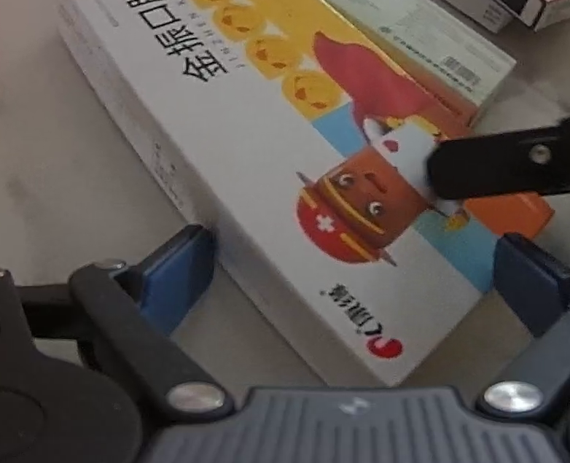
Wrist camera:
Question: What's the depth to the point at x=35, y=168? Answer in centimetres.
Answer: 17.1 cm, roughly.

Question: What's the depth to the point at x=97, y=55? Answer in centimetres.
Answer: 17.6 cm, roughly.

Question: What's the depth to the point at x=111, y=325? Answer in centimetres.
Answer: 8.4 cm, roughly.

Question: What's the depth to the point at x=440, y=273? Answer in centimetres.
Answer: 15.2 cm, roughly.

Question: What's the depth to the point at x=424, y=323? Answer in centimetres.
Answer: 14.4 cm, roughly.

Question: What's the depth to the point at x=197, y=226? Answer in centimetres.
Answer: 14.8 cm, roughly.

